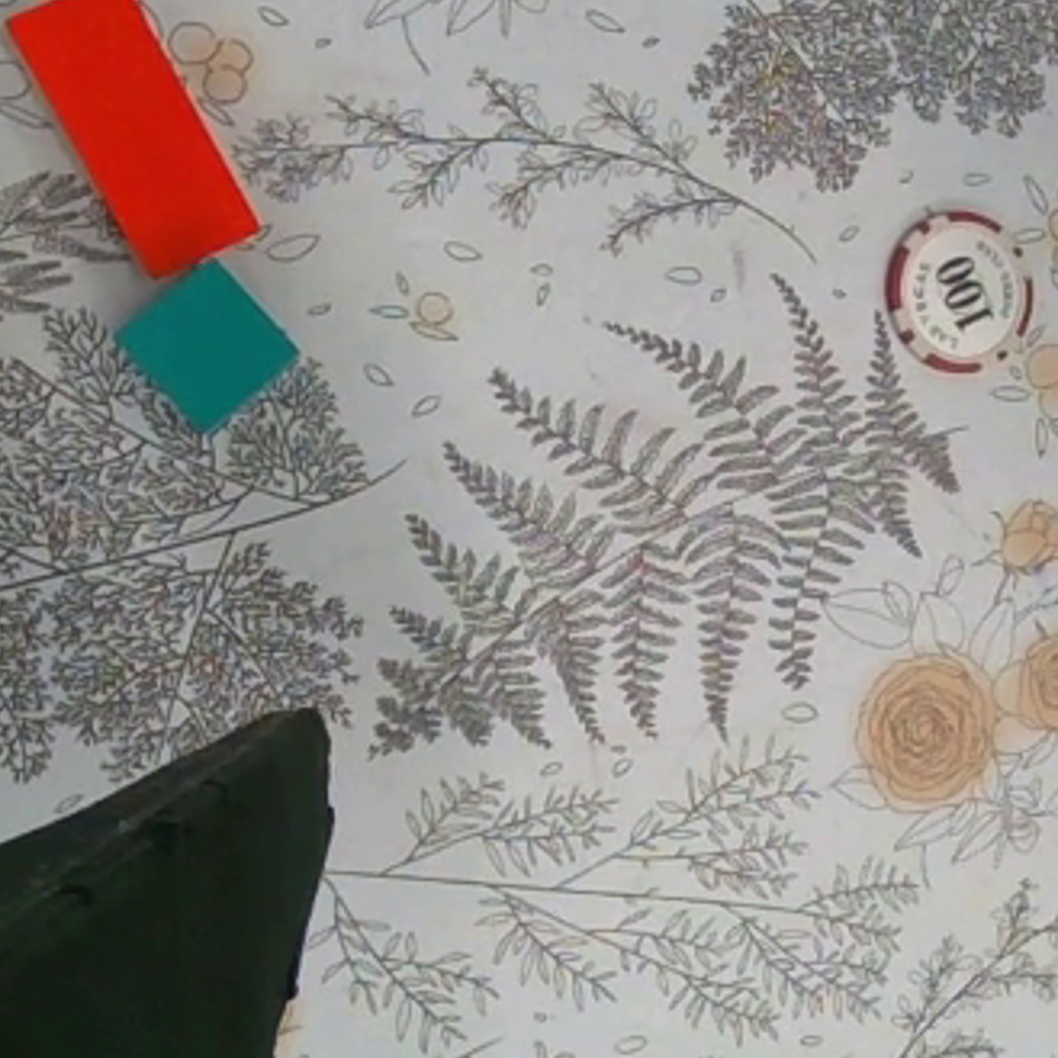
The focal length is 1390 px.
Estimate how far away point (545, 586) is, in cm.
31.9
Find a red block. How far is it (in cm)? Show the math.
Position in the image: (104, 69)
Opposite edges: (81, 155), (187, 95)
Apparent size = √((187 − 81)² + (155 − 95)²) = 122 px
True size ≈ 2.4 cm
Distance = focal length × true size ÷ apparent size = 1390 × 2.4 ÷ 122 = 27.3 cm
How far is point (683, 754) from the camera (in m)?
0.333
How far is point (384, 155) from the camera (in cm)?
30.1
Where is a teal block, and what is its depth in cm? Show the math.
Position in the image: (207, 345)
Opposite edges: (161, 294), (254, 396)
Apparent size = √((254 − 161)² + (396 − 294)²) = 138 px
True size ≈ 2.6 cm
Distance = focal length × true size ÷ apparent size = 1390 × 2.6 ÷ 138 = 26.2 cm
